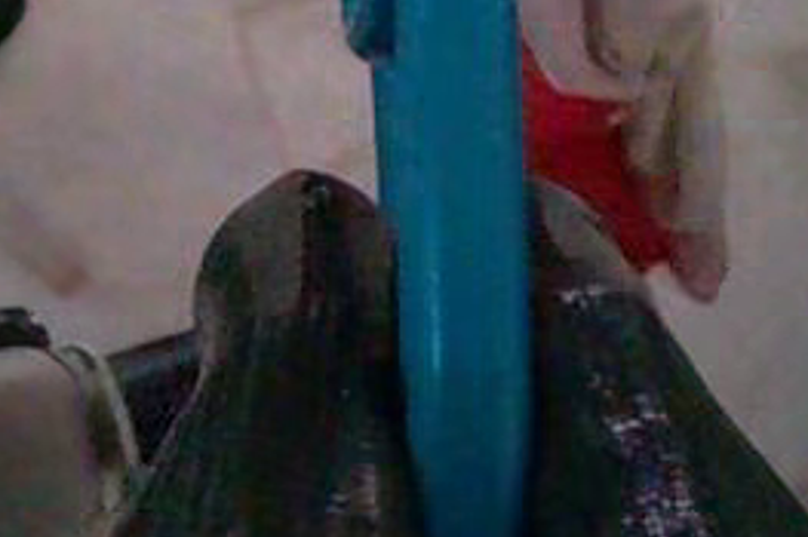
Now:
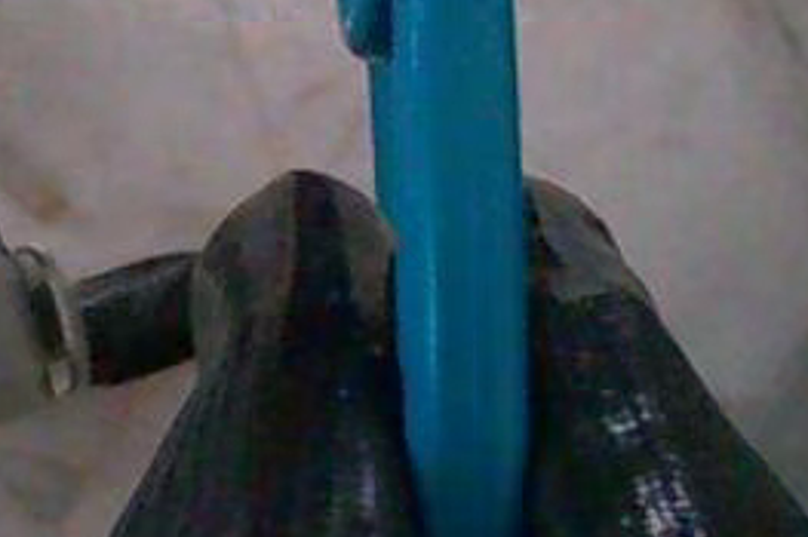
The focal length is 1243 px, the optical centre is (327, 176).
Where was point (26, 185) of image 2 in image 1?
[43, 253]
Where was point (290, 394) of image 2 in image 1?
on the gripper
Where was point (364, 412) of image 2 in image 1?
on the gripper
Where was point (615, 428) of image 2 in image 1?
on the gripper
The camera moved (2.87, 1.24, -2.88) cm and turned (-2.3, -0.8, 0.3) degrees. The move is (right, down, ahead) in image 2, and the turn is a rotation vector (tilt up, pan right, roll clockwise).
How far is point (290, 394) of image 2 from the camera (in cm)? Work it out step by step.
In image 1: it moves with the camera, so can't triangulate
Depth by eye ≈ 6.5 cm
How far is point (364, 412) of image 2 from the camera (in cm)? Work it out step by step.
In image 1: it moves with the camera, so can't triangulate
Depth by eye ≈ 6.5 cm
